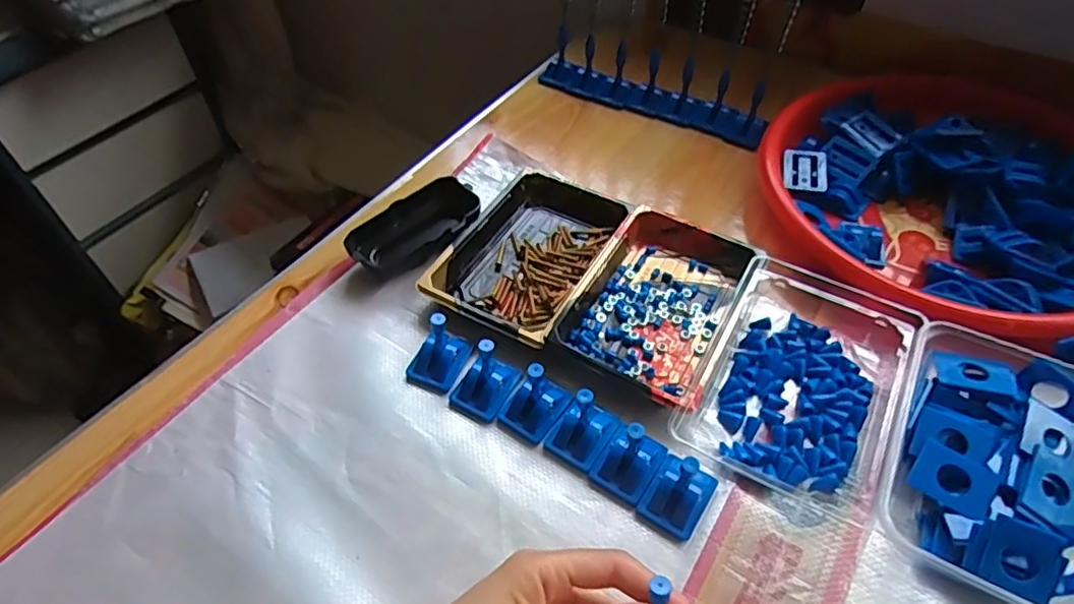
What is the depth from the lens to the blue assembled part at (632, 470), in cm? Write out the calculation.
Edges: (641, 425), (600, 488)
Real size parallel to the image plane ≈ 4.5 cm
Apparent size = √((641 − 600)² + (488 − 425)²) = 75 px
Focal length ≈ 630 px
Distance from the camera = focal length × real size / apparent size = 630 × 4.5 / 75 = 37.8 cm
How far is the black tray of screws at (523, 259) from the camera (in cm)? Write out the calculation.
Edges: (572, 184), (476, 321)
Real size parallel to the image plane ≈ 13.1 cm
Apparent size = √((572 − 476)² + (321 − 184)²) = 167 px
Distance from the camera = focal length × real size / apparent size = 630 × 13.1 / 167 = 49.4 cm
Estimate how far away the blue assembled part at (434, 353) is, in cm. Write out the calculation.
Edges: (444, 314), (412, 383)
Real size parallel to the image plane ≈ 5.1 cm
Apparent size = √((444 − 412)² + (383 − 314)²) = 76 px
Distance from the camera = focal length × real size / apparent size = 630 × 5.1 / 76 = 42.3 cm
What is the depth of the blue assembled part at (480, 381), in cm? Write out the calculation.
Edges: (492, 340), (455, 409)
Real size parallel to the image plane ≈ 5.1 cm
Apparent size = √((492 − 455)² + (409 − 340)²) = 78 px
Distance from the camera = focal length × real size / apparent size = 630 × 5.1 / 78 = 41.2 cm
